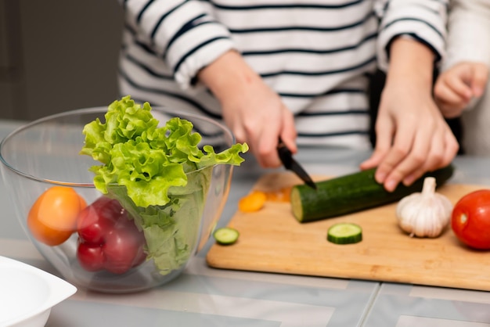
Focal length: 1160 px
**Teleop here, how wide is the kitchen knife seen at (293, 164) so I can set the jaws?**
roughly 0.02 m

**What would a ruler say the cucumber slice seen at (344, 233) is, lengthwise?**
Around 0.04 m long.

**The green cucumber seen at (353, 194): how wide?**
About 0.05 m, judging by the image.

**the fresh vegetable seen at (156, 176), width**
Around 0.18 m across.

